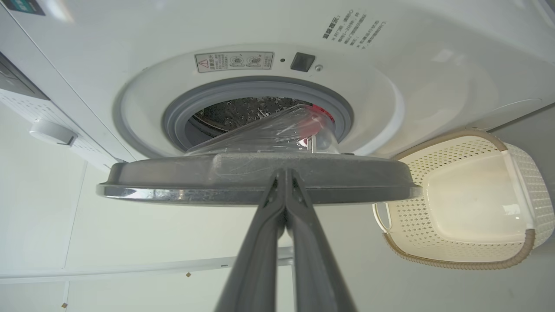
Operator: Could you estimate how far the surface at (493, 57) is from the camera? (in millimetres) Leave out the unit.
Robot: 191
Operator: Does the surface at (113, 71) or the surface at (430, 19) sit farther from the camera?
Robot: surface at (113, 71)
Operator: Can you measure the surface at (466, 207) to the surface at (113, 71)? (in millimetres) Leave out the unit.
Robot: 618
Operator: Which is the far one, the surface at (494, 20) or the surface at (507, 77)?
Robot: surface at (507, 77)
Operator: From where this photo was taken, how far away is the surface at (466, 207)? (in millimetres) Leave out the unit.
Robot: 418
